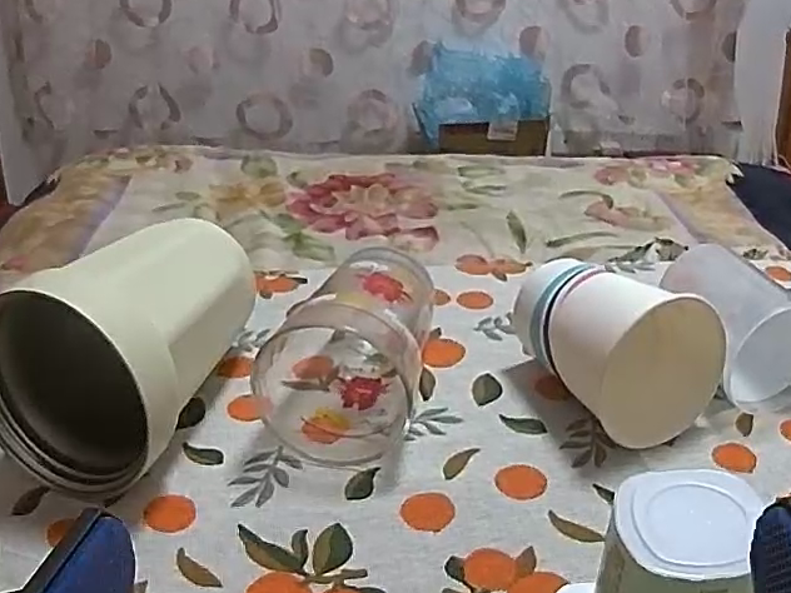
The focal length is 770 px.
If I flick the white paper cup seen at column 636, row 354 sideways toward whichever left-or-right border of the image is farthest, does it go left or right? left
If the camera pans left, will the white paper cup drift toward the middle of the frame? no
